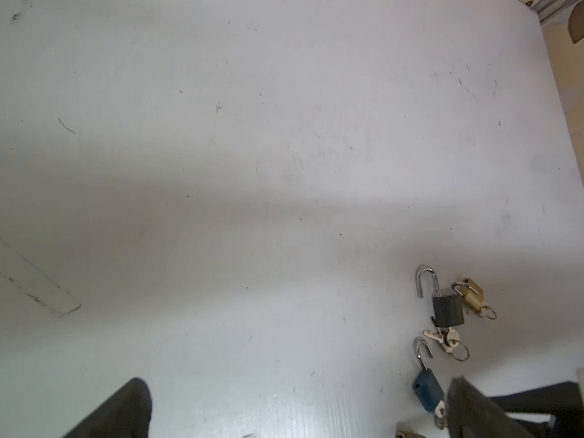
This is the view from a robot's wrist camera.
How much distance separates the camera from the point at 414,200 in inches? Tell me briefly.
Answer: I'd say 12.5 inches.
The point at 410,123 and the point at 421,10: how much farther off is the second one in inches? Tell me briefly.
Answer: It's 2.4 inches farther away.
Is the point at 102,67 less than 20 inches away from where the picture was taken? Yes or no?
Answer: Yes.
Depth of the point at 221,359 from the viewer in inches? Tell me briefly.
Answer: Looks like 7.9 inches.
